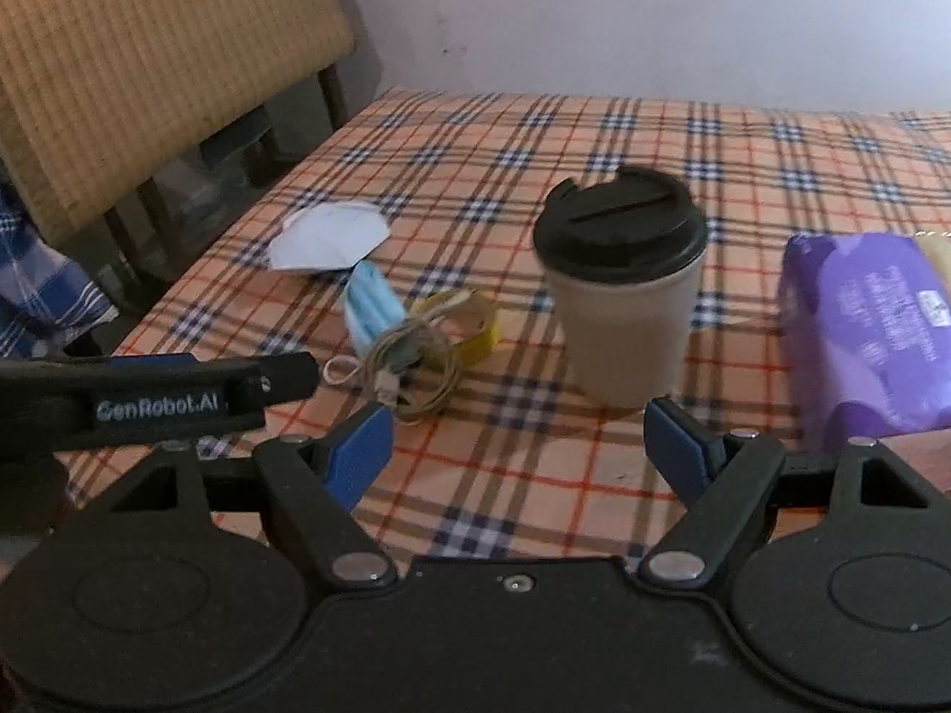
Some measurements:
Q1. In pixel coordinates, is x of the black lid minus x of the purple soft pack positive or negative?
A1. negative

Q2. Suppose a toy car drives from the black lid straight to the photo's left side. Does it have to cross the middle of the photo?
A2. yes

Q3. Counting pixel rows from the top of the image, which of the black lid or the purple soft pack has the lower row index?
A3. the black lid

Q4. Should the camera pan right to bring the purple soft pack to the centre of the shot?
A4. yes

